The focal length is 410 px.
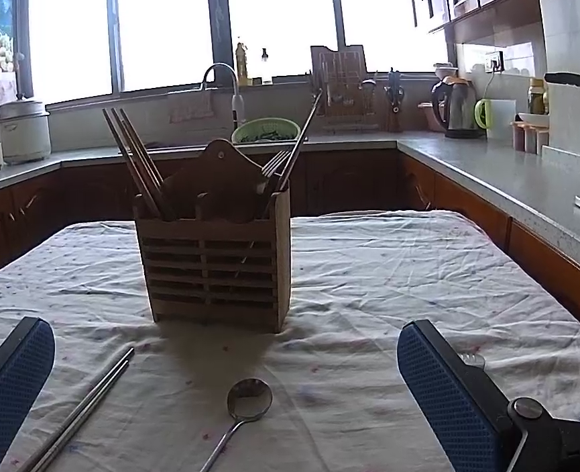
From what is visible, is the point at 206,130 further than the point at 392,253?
Yes

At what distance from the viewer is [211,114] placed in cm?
203.4

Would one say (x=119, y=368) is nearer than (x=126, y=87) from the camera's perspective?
Yes

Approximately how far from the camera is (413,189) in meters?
1.334

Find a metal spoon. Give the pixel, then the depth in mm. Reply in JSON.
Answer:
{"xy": [249, 401], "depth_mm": 292}

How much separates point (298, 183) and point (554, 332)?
1298 millimetres

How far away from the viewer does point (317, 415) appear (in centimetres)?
28.9

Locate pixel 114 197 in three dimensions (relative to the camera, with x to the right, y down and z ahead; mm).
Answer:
(-735, -159, 1631)

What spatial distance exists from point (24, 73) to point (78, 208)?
128.0 centimetres

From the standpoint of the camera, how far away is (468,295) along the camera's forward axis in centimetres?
44.4

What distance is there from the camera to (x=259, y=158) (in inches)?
61.49

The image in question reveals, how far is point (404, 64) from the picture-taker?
6.925 ft

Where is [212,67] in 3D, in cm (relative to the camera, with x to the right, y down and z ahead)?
(-37.8, -85.8, 196.0)

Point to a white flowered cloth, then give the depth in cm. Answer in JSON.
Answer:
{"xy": [383, 291], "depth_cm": 47.6}

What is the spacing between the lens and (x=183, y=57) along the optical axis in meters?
2.165

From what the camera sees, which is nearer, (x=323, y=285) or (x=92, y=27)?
(x=323, y=285)

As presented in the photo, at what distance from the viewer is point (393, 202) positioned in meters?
1.578

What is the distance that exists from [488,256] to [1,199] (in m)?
1.479

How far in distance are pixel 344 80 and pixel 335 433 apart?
179.5 centimetres
